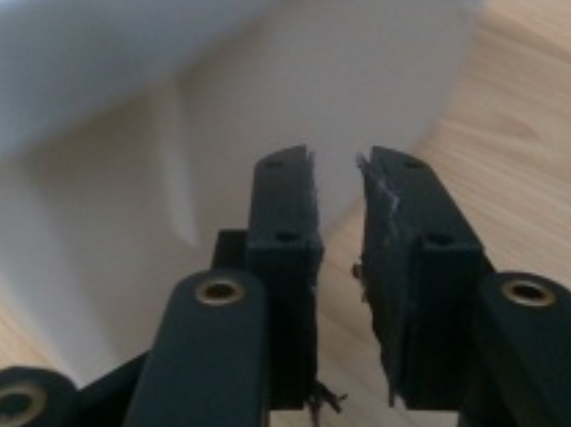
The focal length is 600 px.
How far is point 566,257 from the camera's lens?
0.650ft

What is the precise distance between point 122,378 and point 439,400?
0.140ft

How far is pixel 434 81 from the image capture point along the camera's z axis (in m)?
0.202

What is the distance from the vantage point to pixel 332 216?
0.639 feet

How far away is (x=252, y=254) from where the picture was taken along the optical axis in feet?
0.259

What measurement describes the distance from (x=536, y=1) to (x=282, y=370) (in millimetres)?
265

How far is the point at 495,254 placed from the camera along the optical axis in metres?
0.197

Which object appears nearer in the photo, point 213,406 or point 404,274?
point 213,406

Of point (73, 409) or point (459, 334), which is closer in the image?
point (73, 409)

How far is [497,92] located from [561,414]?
0.210 metres

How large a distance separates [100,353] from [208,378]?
77mm

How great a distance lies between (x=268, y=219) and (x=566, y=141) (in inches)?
7.19

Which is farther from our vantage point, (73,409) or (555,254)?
(555,254)

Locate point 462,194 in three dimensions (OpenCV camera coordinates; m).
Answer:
(0.062, -0.007, 0.212)

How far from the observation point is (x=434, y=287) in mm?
78

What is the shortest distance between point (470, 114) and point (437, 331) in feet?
0.567

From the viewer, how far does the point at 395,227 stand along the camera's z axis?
0.279ft

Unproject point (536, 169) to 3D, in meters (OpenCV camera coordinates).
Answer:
(0.092, -0.016, 0.220)

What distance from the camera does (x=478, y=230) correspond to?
0.203 m

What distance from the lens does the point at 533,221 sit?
0.676ft

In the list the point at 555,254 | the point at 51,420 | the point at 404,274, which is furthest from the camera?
the point at 555,254

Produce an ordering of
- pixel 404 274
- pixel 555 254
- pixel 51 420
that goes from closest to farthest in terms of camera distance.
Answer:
pixel 51 420
pixel 404 274
pixel 555 254

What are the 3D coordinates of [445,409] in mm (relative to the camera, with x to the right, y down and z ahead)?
(22, 27, 84)
